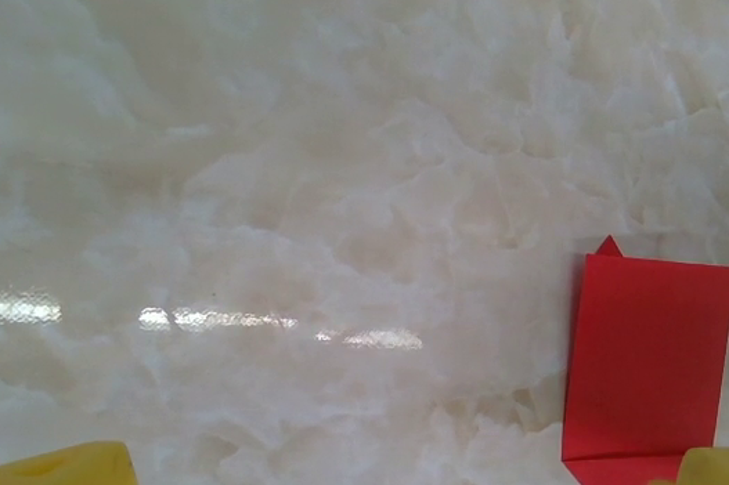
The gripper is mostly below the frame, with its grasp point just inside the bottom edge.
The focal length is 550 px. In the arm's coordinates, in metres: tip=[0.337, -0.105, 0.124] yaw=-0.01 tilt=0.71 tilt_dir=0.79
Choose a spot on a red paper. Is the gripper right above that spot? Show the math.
Red paper: pixel (652, 330)
Going straight down, the gripper lands at: (241, 379)
Error right in the image ~ 0.202 m
Error up in the image ~ 0.012 m
Image right, in the arm's axes = (cos(yaw), sin(yaw)) = (cos(-0.01), sin(-0.01)) = (1.000, -0.010)
Image up, in the arm's axes = (-sin(yaw), cos(yaw)) = (0.010, 1.000)
Move = error right * image right + error up * image up = 0.202 * (1.000, -0.010) + 0.012 * (0.010, 1.000) = (0.202, 0.010) m
Goal = tip + move = (0.337, -0.105) + (0.202, 0.010) = (0.539, -0.095) m
Length of the move = sqrt(0.202**2 + 0.010**2) = 0.202 m
Lined up (within 0.02 m)? 0.202 >= 0.02, so no
